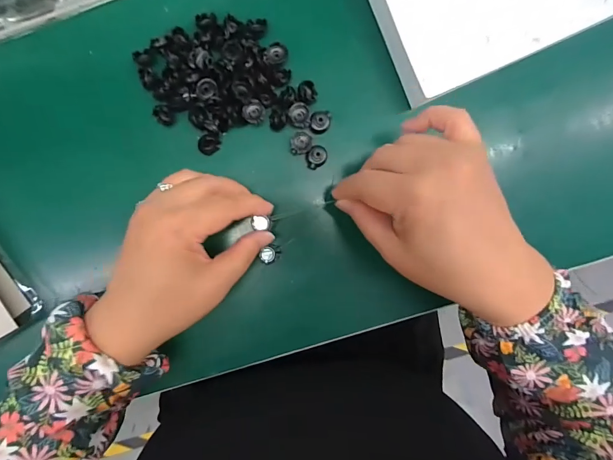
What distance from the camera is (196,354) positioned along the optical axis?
0.902ft

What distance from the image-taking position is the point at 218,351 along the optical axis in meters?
0.285

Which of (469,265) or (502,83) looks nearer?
(469,265)

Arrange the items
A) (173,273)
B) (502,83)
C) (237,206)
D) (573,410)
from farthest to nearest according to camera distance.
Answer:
(502,83) > (573,410) > (237,206) > (173,273)

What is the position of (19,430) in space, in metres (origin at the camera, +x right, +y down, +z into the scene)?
(-0.183, 0.127, 0.196)

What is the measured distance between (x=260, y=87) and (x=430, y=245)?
16.6 cm

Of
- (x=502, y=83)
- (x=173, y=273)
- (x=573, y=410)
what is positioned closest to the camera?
(x=173, y=273)

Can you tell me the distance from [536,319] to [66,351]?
274mm

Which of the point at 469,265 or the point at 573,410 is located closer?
the point at 469,265

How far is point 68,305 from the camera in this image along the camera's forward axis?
207 millimetres

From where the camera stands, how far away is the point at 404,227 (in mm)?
205

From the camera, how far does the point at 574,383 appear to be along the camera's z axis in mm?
243

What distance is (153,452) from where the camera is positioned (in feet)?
0.782

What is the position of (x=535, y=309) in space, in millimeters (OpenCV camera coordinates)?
(129, 46, 216)

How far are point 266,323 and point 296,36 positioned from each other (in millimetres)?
234

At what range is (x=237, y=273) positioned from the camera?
22.9cm

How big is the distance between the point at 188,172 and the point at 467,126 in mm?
176

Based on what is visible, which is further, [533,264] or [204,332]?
[204,332]

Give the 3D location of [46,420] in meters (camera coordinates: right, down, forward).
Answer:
(-0.160, 0.116, 0.191)

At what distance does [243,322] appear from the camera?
11.73 inches

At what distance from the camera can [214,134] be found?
0.263m

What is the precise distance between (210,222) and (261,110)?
0.366 ft

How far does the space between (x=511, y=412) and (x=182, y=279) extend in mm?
283
